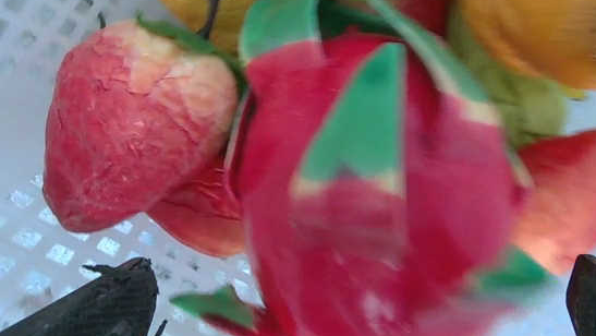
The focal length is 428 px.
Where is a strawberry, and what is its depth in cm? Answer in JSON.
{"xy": [124, 134], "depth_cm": 12.5}
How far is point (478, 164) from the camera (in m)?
0.110
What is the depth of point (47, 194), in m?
0.137
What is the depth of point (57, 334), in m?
0.066
